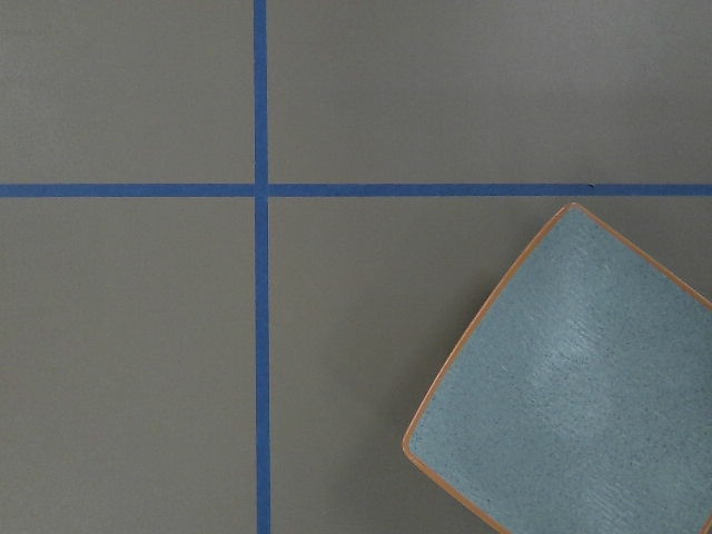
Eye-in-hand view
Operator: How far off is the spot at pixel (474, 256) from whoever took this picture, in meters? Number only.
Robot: 0.415
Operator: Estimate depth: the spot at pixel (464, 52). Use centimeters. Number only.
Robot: 42.8
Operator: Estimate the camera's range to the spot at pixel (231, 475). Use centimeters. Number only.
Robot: 39.1
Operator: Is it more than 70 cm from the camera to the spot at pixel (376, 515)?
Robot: no
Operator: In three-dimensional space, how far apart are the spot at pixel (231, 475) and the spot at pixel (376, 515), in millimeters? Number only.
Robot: 114
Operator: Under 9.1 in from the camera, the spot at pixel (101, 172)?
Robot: no
